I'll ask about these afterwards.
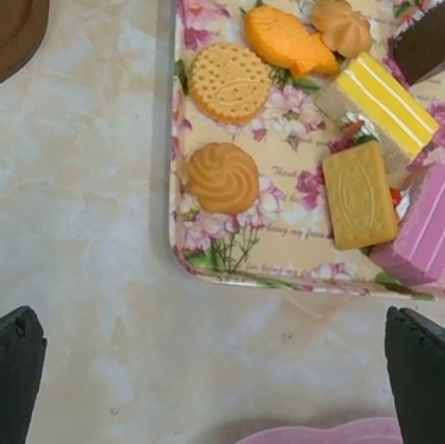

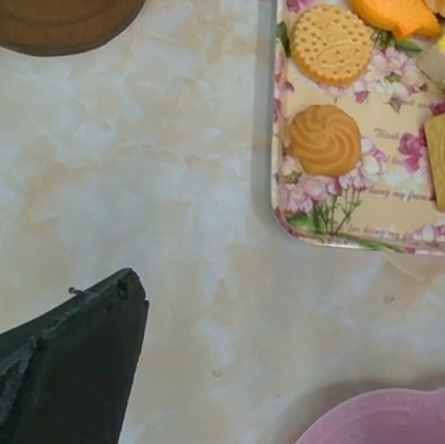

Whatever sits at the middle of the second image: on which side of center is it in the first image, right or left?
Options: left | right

left

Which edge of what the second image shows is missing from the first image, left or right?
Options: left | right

left

